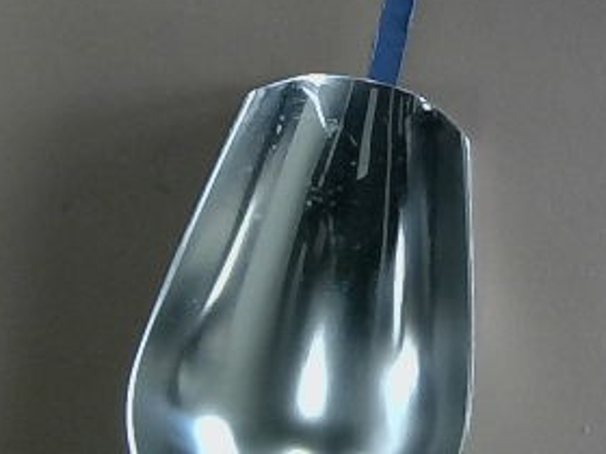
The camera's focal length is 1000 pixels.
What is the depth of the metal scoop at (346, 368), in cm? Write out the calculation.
Actual size ≈ 9.9 cm
Edge pixels: (135, 368), (470, 368)
Apparent size = 470 - 135 = 335 px
Depth = focal length × actual size / apparent size = 1000 × 9.9 / 335 = 29.6 cm
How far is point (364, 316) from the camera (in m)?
0.305
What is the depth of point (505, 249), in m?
0.329
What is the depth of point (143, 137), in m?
0.329
